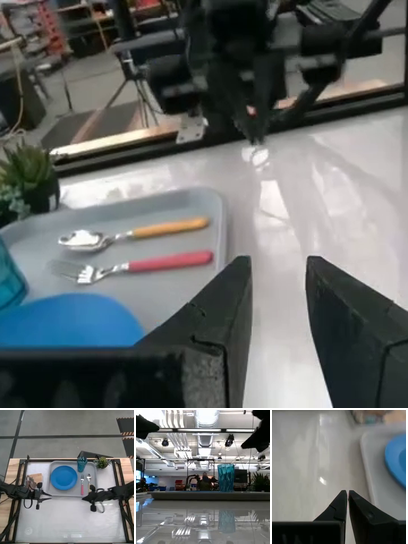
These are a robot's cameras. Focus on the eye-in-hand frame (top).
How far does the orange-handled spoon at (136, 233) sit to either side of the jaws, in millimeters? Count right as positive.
-152
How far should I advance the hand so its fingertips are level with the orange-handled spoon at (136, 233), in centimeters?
33.7
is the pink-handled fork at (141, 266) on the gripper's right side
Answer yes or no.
No
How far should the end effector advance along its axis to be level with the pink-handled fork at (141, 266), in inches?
11.1
